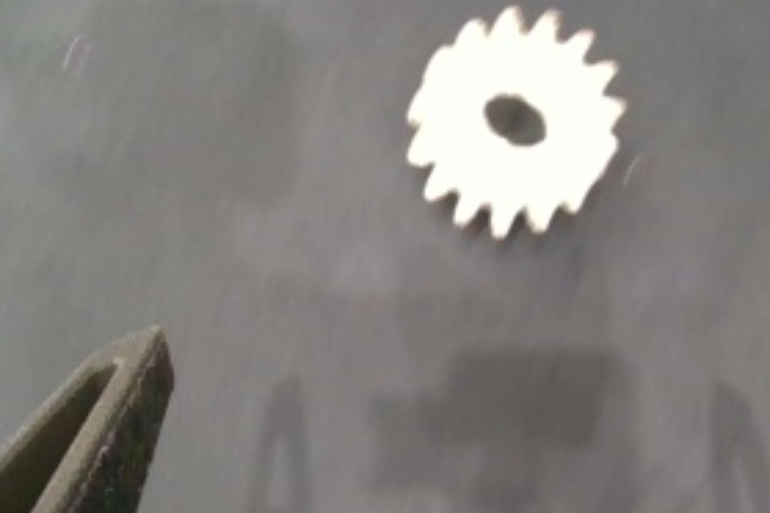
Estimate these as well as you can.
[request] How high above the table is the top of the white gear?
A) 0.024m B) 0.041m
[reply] A) 0.024m
